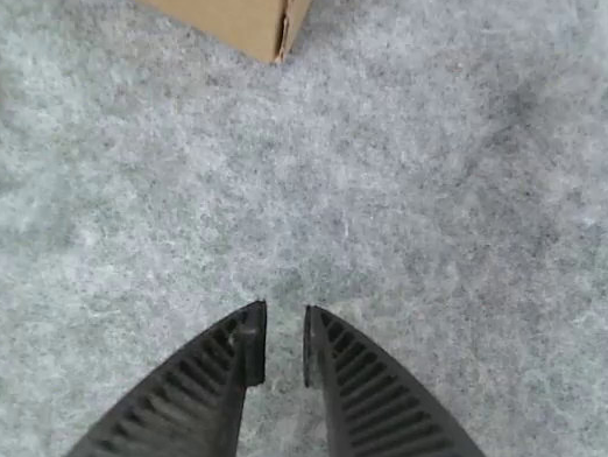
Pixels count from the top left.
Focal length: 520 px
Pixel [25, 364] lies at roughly 13.8 centimeters from the camera.
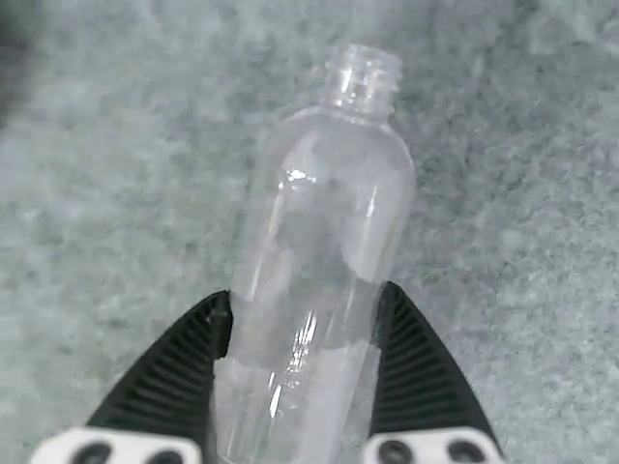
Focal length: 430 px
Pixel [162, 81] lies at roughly 14.8 centimeters from the camera.
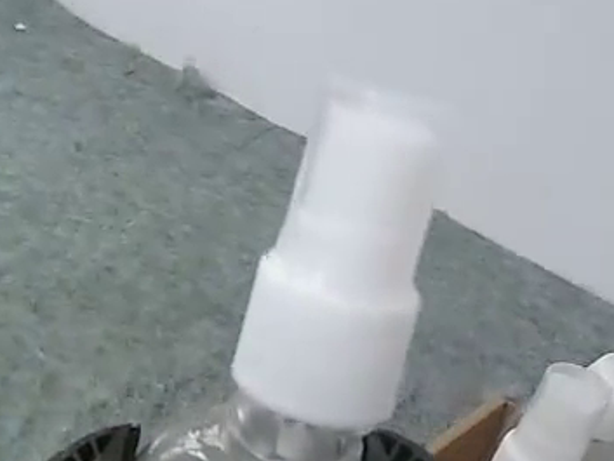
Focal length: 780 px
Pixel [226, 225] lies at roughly 47.4 centimeters from the camera.
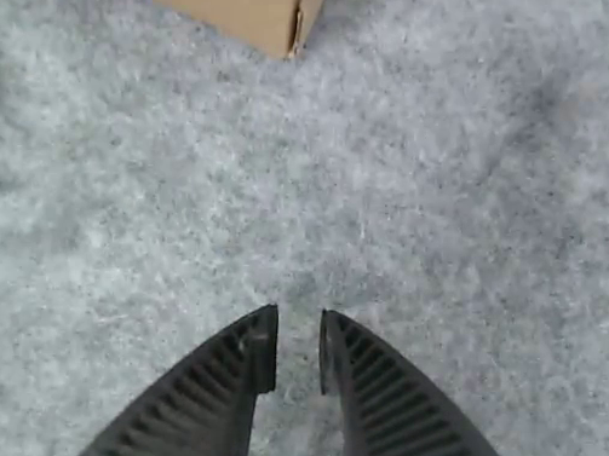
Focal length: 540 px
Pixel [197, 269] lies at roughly 14.8 centimeters from the camera.
